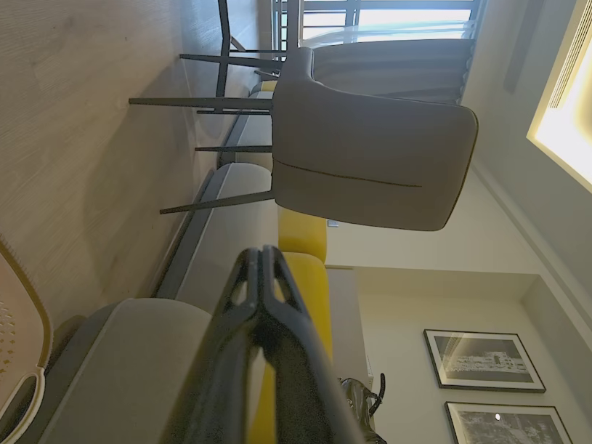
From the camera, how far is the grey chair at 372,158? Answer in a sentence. The z-distance from the camera to the grey chair at 372,158 is 100 cm.
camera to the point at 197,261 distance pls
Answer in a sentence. Seen from the camera, the point at 197,261 lies at a depth of 124 cm.
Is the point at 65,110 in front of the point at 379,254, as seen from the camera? Yes
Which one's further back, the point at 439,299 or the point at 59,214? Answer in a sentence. Between the point at 439,299 and the point at 59,214, the greater distance from the camera belongs to the point at 439,299.
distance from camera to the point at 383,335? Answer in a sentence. Looking through the camera, the point at 383,335 is about 272 cm away.
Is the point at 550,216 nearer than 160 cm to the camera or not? No
